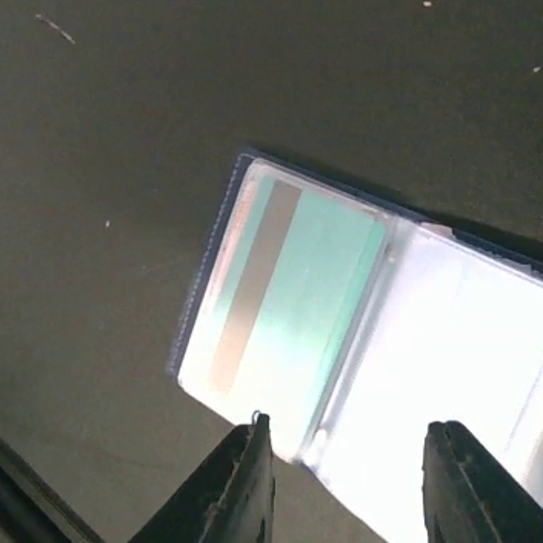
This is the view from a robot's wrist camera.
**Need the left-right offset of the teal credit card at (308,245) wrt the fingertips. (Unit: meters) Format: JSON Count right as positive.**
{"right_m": -0.013}

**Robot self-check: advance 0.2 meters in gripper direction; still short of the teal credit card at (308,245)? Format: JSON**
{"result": false}

